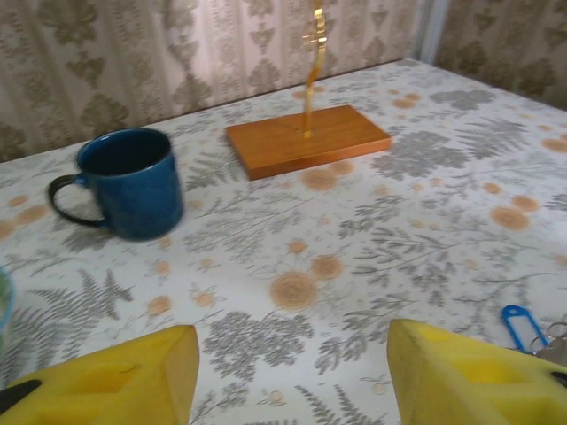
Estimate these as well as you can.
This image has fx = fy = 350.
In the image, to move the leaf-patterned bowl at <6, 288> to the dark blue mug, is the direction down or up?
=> up
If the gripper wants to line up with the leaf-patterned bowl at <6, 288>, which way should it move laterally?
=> left
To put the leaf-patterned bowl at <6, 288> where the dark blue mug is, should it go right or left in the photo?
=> right
